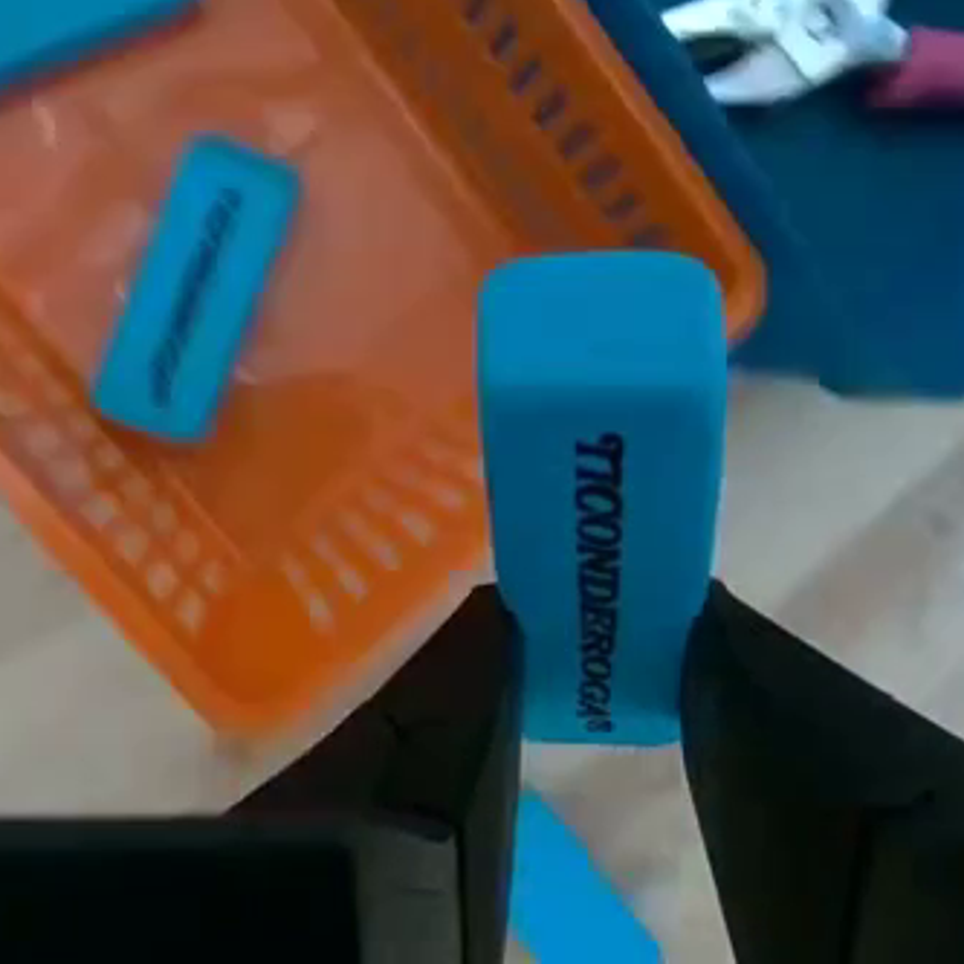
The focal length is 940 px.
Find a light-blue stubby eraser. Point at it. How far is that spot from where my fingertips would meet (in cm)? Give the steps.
Where the fingertips would meet: at (589, 616), depth ≈ 11.0 cm
Light-blue stubby eraser: at (597, 418), depth ≈ 7.3 cm
Forward = object depth - fingertip depth = 7.3 - 11.0 = -3.7 cm
Right of the fingertips ≈ -0.3 cm
Down from the fingertips ≈ -2.2 cm
Straight-line distance = sqrt(forward^2 + right^2 + down^2) = sqrt((-3.7)^2 + (-0.3)^2 + (-2.2)^2) = 4.3 cm
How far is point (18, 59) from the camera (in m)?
0.17
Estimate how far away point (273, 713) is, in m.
0.13
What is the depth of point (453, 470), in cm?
18.5
